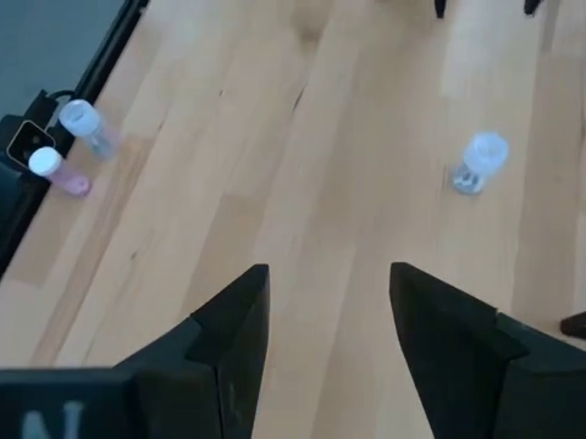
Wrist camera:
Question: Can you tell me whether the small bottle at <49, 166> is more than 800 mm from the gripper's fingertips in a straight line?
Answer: no

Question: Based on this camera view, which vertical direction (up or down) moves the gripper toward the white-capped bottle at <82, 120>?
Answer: up

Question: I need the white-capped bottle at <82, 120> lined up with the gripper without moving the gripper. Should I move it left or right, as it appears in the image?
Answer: right

